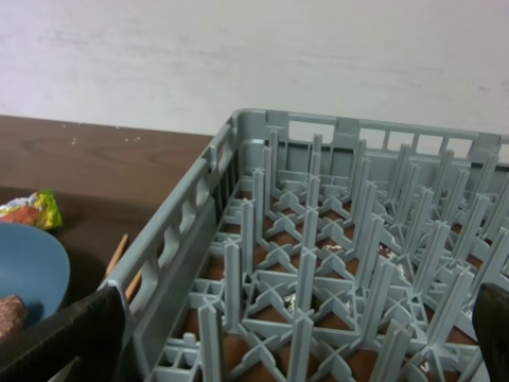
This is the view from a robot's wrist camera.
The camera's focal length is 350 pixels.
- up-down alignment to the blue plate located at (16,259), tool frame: 10.2 cm down
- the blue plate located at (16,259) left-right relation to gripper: left
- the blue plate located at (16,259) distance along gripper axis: 16.3 cm
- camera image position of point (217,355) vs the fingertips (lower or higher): lower
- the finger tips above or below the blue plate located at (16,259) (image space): below
